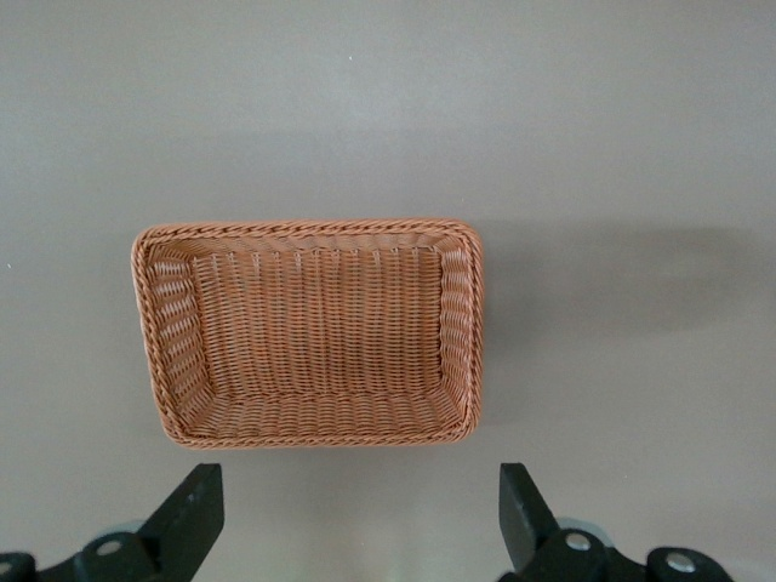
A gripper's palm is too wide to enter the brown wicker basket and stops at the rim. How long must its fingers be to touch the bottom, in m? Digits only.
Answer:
0.058
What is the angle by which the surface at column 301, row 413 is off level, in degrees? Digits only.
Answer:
70
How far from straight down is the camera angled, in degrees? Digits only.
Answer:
14
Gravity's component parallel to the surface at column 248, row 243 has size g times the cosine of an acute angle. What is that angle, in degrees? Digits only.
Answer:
27
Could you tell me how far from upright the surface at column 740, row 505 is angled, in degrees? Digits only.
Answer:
90
